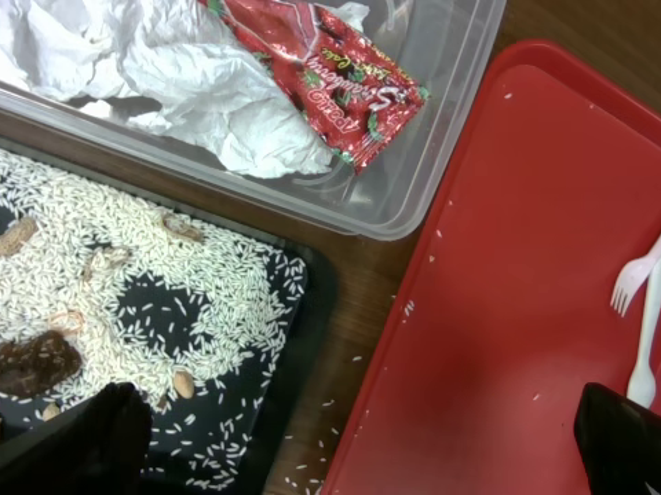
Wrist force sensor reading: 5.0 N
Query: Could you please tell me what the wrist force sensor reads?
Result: It reads 5.0 N.
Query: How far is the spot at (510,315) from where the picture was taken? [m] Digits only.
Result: 0.345
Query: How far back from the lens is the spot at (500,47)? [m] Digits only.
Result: 0.319
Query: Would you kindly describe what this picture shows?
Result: A dark tray scattered with white grains sits near a clear plastic container holding crumpled white paper and a red wrapper, beside a red tray with white plastic cutlery, all on a brown wooden surface.
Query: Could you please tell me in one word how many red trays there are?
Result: One
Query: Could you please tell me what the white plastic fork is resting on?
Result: The white plastic fork is resting on the red tray.
